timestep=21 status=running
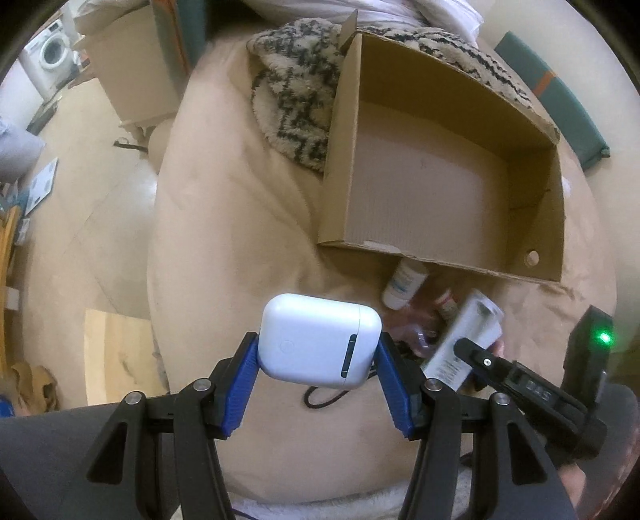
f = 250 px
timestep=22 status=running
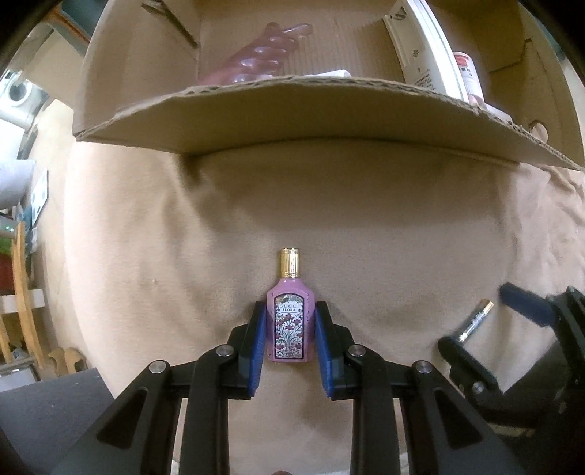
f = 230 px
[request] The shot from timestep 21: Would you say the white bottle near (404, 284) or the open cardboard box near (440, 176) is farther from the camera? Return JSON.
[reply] {"answer": "open cardboard box"}
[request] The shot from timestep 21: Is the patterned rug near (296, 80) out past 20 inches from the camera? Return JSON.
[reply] {"answer": false}
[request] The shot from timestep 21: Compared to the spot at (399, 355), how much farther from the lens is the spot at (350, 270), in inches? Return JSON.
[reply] {"answer_in": 5.5}
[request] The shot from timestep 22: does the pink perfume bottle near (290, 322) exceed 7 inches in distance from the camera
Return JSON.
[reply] {"answer": false}
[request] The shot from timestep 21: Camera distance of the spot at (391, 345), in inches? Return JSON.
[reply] {"answer_in": 4.0}
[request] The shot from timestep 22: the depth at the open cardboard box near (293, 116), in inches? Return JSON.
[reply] {"answer_in": 2.9}
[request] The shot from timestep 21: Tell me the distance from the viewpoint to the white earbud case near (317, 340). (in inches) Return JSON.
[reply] {"answer_in": 3.9}
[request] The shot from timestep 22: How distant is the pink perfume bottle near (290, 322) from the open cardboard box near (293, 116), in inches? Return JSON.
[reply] {"answer_in": 3.5}
